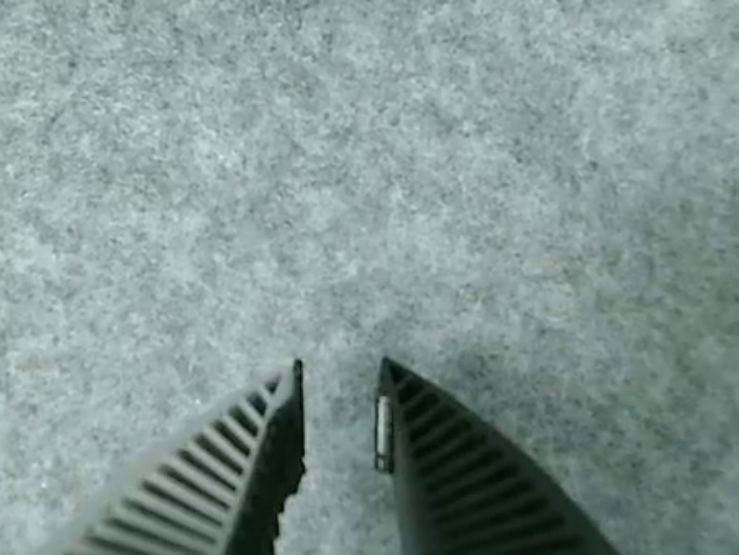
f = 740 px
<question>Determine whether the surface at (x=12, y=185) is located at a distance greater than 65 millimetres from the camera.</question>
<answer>Yep.</answer>
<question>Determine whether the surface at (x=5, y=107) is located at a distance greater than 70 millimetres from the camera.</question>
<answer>Yep.</answer>
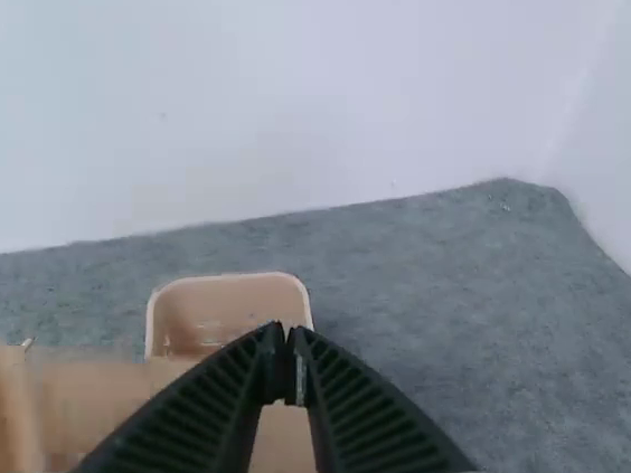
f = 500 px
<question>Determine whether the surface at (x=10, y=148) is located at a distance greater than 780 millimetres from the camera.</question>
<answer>Nope.</answer>
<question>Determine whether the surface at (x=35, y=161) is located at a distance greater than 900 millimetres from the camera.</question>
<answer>Nope.</answer>
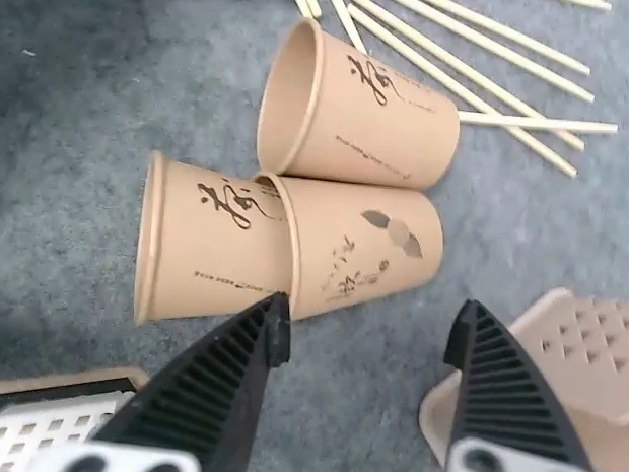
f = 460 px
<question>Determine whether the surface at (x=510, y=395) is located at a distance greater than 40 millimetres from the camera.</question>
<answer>Yep.</answer>
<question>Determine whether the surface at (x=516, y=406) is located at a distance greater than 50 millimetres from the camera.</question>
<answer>Yep.</answer>
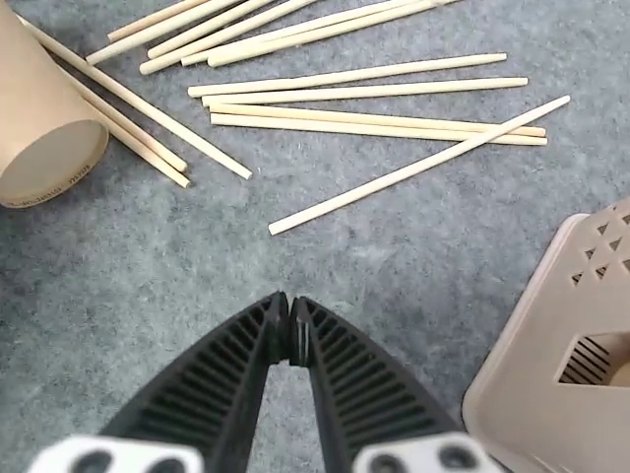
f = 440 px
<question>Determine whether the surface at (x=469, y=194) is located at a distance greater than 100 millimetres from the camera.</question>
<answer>Yep.</answer>
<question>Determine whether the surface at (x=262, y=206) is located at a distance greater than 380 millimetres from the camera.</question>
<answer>Nope.</answer>
